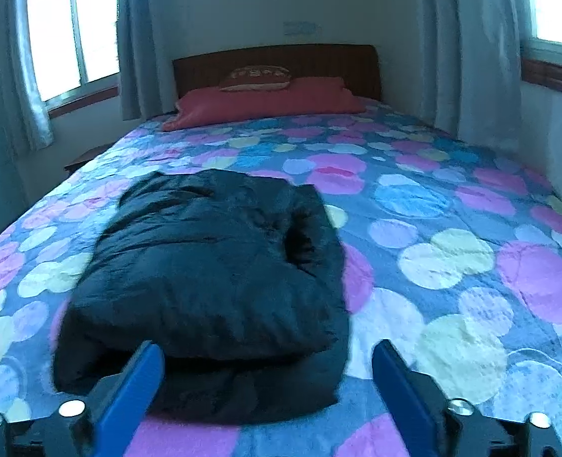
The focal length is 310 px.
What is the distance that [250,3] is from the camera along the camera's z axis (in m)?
1.52

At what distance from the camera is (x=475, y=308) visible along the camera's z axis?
29.6 cm

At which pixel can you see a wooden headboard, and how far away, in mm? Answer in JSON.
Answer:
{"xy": [277, 59], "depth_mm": 1623}

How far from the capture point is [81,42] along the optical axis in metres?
1.60

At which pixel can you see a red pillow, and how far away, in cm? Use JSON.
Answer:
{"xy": [267, 104], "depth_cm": 137.1}

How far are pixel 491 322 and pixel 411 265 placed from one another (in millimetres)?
130

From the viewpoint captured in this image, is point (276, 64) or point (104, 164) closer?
point (104, 164)

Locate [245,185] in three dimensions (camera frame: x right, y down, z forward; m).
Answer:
(-0.040, -0.050, 0.356)

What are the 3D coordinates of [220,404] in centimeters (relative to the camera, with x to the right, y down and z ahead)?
(-4.6, 13.4, 20.8)

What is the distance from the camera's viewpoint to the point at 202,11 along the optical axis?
4.993 feet

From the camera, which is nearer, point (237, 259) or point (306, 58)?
point (237, 259)

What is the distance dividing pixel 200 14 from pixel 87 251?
1.75 m

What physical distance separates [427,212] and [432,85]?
696mm

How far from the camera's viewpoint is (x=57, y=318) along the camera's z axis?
31.5 cm

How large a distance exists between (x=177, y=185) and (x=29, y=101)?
214.2 centimetres

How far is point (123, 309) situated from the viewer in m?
0.18

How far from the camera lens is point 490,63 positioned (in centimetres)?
57.5

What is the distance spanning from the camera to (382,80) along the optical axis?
1678mm

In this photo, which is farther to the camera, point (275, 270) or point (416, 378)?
point (275, 270)
